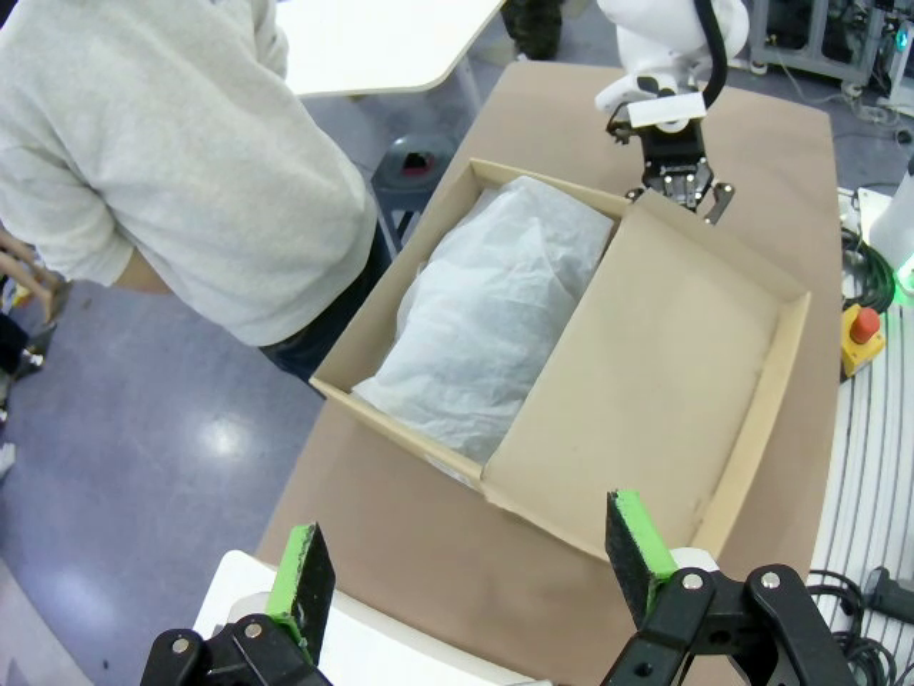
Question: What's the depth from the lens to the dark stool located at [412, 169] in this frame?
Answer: ~153.5 centimeters

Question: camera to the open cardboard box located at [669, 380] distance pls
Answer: ~48.3 centimeters

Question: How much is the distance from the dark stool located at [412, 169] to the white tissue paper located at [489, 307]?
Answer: ~116.8 centimeters

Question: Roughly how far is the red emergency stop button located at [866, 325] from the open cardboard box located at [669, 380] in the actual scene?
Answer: ~33.2 centimeters

